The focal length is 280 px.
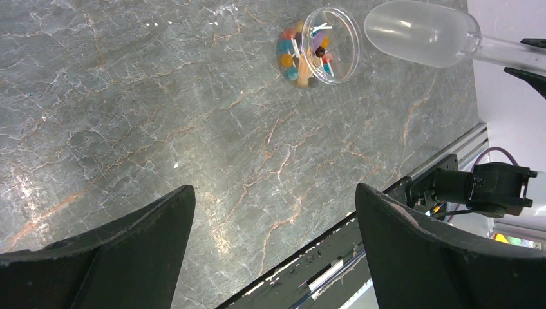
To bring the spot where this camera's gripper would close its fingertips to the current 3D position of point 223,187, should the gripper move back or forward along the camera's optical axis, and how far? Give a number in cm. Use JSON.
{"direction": "forward", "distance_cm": 14.9}

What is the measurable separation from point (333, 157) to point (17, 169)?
1.089 feet

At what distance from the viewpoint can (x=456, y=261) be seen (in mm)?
65

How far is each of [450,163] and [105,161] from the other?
62.4 centimetres

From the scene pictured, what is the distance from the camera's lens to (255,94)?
0.317 meters

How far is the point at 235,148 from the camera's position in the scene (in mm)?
305

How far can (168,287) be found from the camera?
0.111 m

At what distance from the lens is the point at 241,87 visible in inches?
12.07

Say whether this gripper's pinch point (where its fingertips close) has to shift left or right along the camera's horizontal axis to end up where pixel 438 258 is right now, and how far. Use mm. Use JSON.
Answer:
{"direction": "right", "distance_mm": 44}

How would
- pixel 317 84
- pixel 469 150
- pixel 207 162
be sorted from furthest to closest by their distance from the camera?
pixel 469 150
pixel 317 84
pixel 207 162

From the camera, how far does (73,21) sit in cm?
21.9

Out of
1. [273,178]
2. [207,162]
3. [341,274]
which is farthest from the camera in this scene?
[341,274]

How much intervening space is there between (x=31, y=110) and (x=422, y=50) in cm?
36.2

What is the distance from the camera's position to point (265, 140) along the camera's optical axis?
0.327 m

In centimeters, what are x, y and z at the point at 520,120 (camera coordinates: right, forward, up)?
(58.5, 66.2, 8.5)

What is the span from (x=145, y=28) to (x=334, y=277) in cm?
38.4

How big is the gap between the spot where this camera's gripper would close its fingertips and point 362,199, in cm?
4.6

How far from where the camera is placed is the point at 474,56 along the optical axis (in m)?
0.296

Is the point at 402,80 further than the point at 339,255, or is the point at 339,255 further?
the point at 402,80

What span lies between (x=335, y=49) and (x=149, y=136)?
0.892ft

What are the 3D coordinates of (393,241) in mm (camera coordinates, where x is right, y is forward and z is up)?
(42, 99, -31)

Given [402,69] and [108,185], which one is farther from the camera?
[402,69]

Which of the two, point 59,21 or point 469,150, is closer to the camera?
point 59,21

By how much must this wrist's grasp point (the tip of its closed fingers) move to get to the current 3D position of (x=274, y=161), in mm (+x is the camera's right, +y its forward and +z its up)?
(-1, 187, 11)

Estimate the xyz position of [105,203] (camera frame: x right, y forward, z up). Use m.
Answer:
(-0.147, 0.236, -0.041)

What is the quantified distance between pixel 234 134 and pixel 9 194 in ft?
0.616

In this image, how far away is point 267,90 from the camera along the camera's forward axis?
12.85 inches
